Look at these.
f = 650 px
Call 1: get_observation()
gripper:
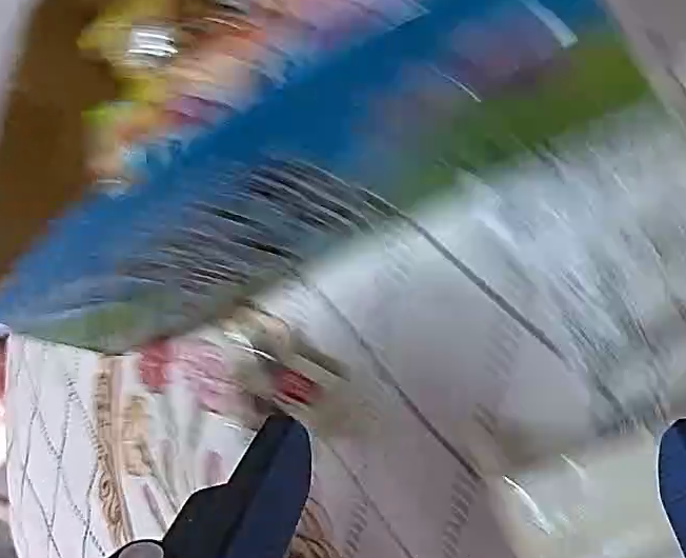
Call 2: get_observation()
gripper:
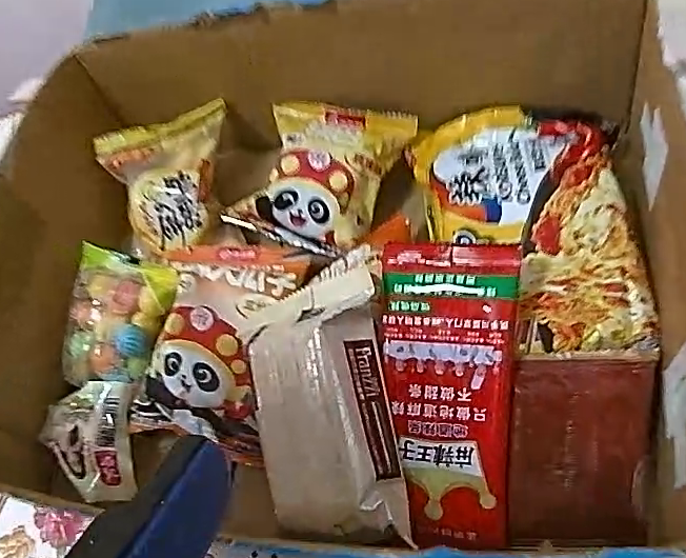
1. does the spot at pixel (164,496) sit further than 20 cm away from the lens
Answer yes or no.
no
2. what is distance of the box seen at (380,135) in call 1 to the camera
Its depth is about 20.9 cm.
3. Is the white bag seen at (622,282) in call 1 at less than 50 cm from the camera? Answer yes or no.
yes
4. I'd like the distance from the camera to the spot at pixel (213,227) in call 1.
The spot at pixel (213,227) in call 1 sits about 25.4 cm away.
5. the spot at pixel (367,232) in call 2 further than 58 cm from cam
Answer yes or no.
no
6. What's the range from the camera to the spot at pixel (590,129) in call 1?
Estimated at 21.6 cm.
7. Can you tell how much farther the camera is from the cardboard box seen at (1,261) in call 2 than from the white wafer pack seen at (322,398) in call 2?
5.9 cm.
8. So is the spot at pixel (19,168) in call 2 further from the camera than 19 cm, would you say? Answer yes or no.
yes
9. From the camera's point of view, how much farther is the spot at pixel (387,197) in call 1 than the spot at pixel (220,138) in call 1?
Depth difference is 5.8 cm.
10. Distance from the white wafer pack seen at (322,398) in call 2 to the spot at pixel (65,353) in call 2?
Approximately 18.1 cm.
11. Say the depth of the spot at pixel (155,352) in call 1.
Looks like 41.5 cm.
